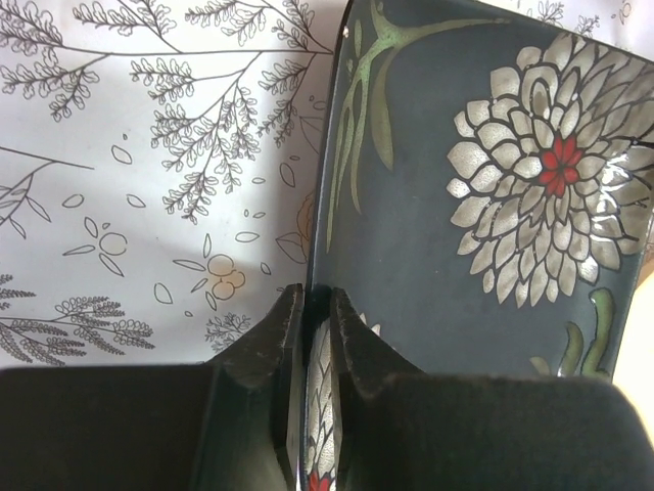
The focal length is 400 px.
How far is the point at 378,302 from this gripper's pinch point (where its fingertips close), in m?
0.037

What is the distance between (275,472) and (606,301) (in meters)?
0.228

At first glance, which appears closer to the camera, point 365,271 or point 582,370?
point 365,271

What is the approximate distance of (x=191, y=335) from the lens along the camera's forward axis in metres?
0.151

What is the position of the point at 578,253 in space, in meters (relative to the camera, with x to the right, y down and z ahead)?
(0.139, 0.002, 0.212)

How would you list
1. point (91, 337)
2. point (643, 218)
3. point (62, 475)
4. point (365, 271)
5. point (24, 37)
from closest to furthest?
point (62, 475) < point (24, 37) < point (91, 337) < point (365, 271) < point (643, 218)

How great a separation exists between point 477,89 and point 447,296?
0.092m

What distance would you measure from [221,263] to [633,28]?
23.2 cm

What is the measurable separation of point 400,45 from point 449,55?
0.023m

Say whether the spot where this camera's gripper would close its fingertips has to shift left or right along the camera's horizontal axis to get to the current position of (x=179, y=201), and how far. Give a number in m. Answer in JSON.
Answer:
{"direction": "left", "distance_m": 0.047}

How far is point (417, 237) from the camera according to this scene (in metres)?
0.176

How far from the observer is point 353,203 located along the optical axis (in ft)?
0.523

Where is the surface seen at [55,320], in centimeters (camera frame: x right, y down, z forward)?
(-8.7, 2.4, 13.1)

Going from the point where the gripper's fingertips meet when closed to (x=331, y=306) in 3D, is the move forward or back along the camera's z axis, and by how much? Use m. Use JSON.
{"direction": "back", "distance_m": 0.026}

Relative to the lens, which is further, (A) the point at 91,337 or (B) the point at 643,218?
(B) the point at 643,218

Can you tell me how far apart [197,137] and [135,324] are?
6.9 cm

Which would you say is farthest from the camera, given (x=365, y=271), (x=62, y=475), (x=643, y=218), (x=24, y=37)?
(x=643, y=218)

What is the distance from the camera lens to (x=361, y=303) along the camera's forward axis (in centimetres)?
16.9

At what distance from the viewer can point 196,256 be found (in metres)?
0.144

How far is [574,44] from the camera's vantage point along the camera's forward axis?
0.585 feet

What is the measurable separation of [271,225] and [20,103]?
0.277 feet

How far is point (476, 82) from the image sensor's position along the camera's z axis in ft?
0.553

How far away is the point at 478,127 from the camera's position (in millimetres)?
173

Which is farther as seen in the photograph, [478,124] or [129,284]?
[478,124]

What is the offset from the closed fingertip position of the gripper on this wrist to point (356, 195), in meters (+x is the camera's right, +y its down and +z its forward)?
(0.016, -0.039, 0.010)

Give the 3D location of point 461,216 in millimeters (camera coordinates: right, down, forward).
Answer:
(64, -15, 180)

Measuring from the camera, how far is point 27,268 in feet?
0.408
